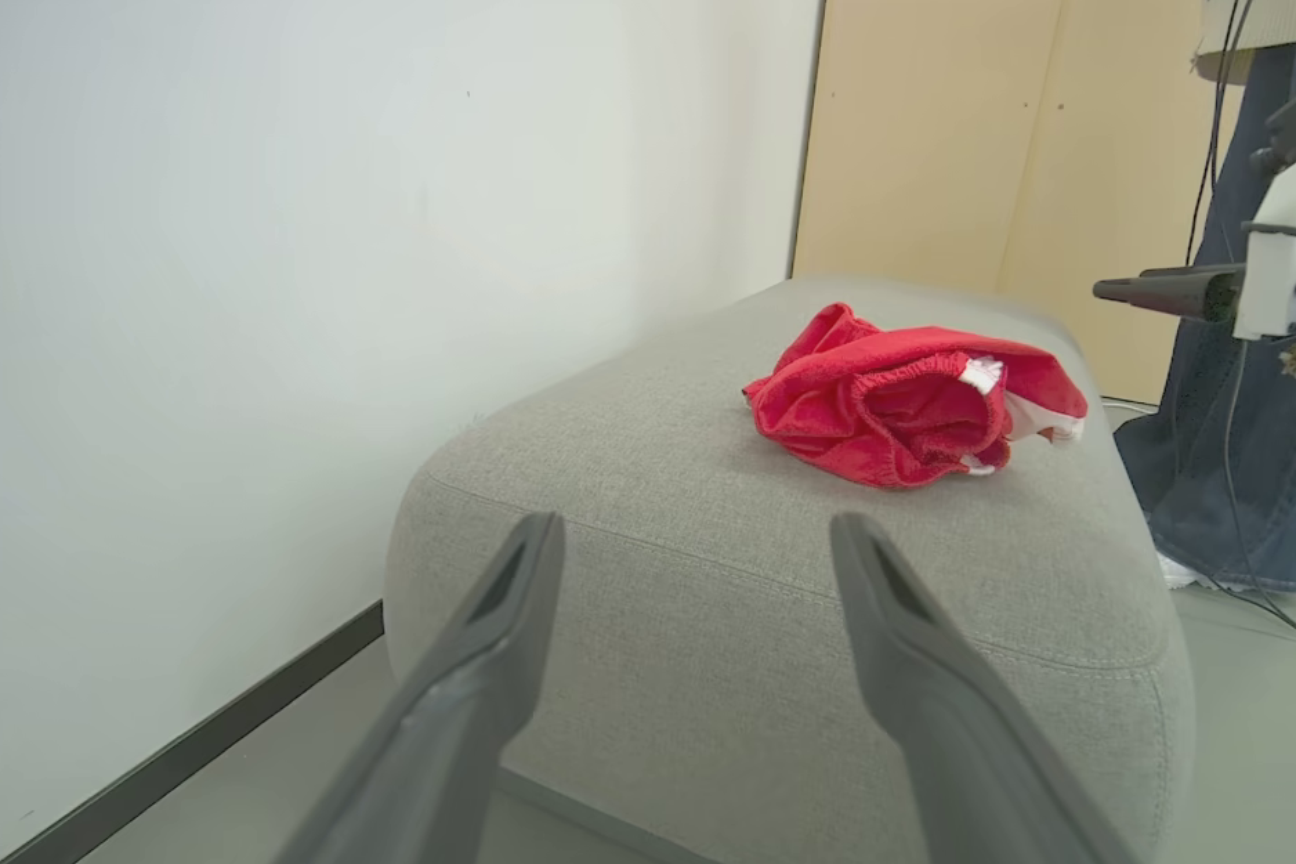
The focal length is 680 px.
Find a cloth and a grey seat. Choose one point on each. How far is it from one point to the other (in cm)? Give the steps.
Cloth: pixel (897, 409), depth ≈ 42.3 cm
Grey seat: pixel (701, 744), depth ≈ 41.3 cm
Offset across the image ≈ 23.9 cm
Depth offset = 42.3 − 41.3 = 1.0 cm
Total distance = √(offset across the image² + depth offset²) = √(23.9² + 1.0²) = 23.9 cm
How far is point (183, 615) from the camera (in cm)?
56.6
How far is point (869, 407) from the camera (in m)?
0.424
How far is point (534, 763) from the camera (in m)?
0.482
